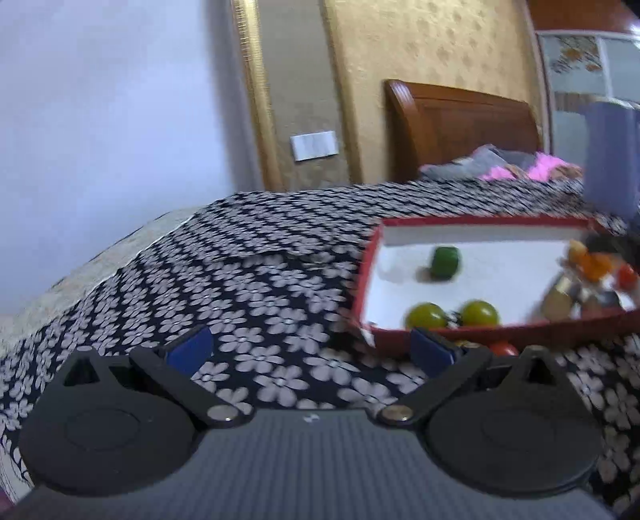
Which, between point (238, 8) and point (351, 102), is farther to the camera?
point (351, 102)

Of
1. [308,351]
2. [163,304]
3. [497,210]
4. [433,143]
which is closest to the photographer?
[308,351]

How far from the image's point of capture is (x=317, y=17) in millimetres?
868

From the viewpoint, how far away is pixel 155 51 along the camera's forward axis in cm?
71.1

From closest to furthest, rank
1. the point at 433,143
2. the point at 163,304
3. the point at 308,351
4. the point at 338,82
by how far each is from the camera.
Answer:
the point at 308,351, the point at 163,304, the point at 338,82, the point at 433,143

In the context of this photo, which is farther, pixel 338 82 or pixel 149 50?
pixel 338 82

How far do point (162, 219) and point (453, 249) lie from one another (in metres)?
0.72

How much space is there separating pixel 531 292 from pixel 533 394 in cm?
23.2

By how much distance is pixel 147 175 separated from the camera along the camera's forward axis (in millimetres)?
823

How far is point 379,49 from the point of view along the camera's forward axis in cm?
108.0

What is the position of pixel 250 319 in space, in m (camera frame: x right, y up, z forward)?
(-0.057, -0.061, 0.273)

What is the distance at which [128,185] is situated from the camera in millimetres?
793

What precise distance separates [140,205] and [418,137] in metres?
1.11

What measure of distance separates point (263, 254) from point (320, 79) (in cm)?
86.9

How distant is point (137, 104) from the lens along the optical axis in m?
0.74

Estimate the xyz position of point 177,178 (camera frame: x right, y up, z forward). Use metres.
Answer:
(-0.434, 0.250, 0.885)

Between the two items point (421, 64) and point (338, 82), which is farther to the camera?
point (421, 64)

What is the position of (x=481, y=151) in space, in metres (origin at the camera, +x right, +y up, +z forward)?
(0.912, 0.552, 1.339)

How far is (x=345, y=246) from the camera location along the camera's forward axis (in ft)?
1.19

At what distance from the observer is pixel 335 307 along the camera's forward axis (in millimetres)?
266

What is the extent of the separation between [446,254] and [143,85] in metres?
0.97

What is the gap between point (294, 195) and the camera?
2.268 ft

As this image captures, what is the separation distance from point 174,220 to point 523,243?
2.384 ft
